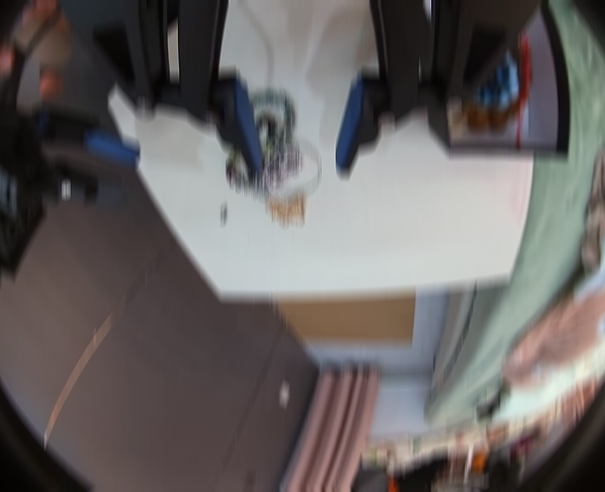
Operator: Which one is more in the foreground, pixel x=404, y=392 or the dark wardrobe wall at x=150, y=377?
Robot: The dark wardrobe wall at x=150, y=377.
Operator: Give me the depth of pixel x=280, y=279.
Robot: About 30.7 cm.
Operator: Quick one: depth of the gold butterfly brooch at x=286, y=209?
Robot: About 23.2 cm.
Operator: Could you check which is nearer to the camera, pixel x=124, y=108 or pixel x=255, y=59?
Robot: Pixel x=255, y=59.
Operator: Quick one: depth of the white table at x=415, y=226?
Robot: About 20.6 cm.
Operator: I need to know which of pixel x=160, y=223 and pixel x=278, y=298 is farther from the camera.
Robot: Pixel x=278, y=298.
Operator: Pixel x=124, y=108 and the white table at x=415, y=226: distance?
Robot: About 36.7 cm.
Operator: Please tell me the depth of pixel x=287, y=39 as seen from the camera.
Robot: About 13.8 cm.
